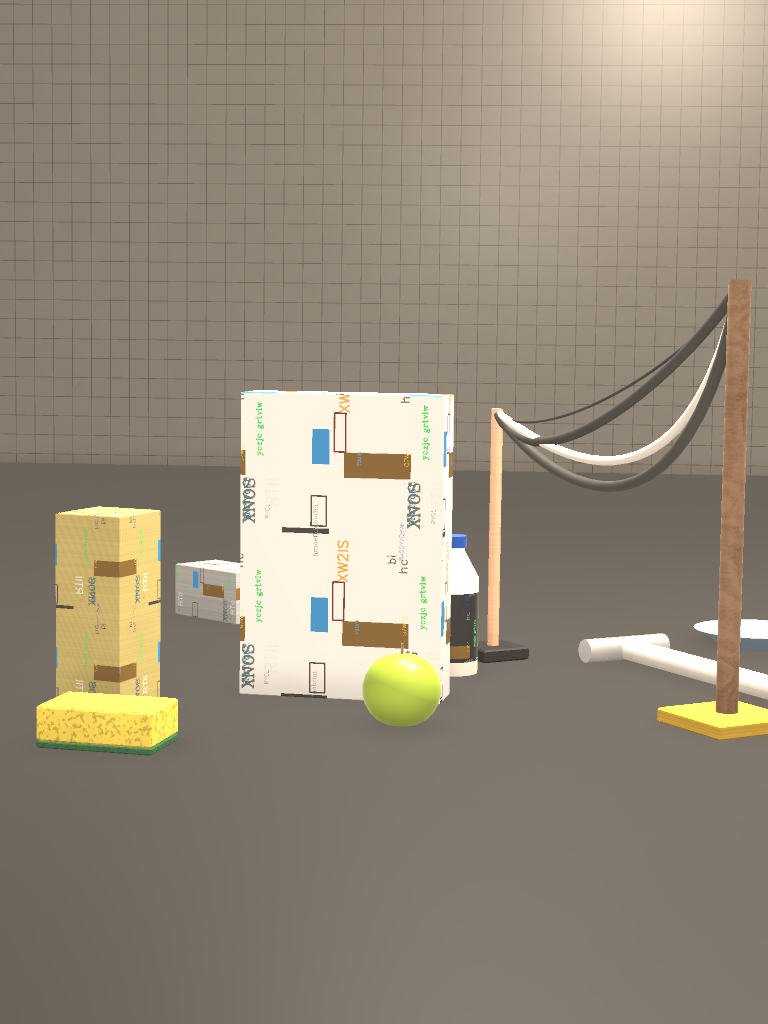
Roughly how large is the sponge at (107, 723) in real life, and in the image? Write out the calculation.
Physical size: about 12.7 cm
Edges: (37, 719), (177, 727)
Size in pixels = sqrt((177 - 37)^2 + (727 - 719)^2) = 140 px
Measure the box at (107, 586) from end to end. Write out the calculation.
Physical size: about 17.6 cm
Edges: (107, 507), (107, 693)
Size in pixels = 693 - 507 = 186 px
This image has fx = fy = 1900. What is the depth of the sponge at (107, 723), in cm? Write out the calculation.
Depth = focal length * physical size / size in pixels = 1900 * 12.7 / 140 = 172.4 cm
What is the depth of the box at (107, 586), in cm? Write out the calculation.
Depth = focal length * physical size / size in pixels = 1900 * 17.6 / 186 = 179.8 cm
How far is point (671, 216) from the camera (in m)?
4.915
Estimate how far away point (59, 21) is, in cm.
498.0
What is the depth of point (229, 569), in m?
2.453
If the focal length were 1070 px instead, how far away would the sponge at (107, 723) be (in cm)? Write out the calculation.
Depth = focal length * physical size / size in pixels = 1070 * 12.7 / 140 = 97.1 cm
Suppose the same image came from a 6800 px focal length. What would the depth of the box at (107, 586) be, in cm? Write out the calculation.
Depth = focal length * physical size / size in pixels = 6800 * 17.6 / 186 = 643.4 cm
